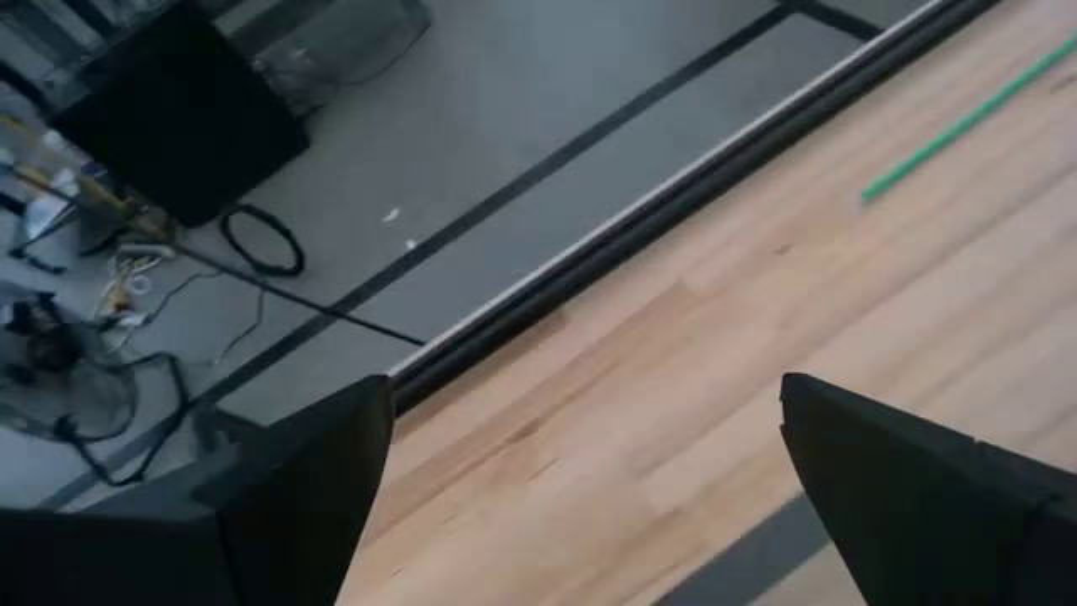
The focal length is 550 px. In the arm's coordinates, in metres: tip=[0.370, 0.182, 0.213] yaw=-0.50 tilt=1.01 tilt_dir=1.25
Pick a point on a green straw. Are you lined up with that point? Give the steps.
Green straw: at (880, 186)
Spot straight below the gripper: (680, 587)
Error right in the picture ≈ 0.169 m
Error up in the picture ≈ 0.233 m
Picture right, in the arm's axes = (cos(yaw), sin(yaw)) = (cos(-0.50), sin(-0.50)) = (0.878, -0.479)
Picture up, in the arm's axes = (-sin(yaw), cos(yaw)) = (0.479, 0.878)
Move = error right × picture right + error up × picture up = 0.169 × (0.878, -0.479) + 0.233 × (0.479, 0.878) = (0.260, 0.124) m
Target = tip + move = (0.370, 0.182) + (0.260, 0.124) = (0.630, 0.306) m
Distance to move = √(0.260² + 0.124²) = 0.288 m
Lined up (within 0.02 m)? 0.288 ≥ 0.02, so no
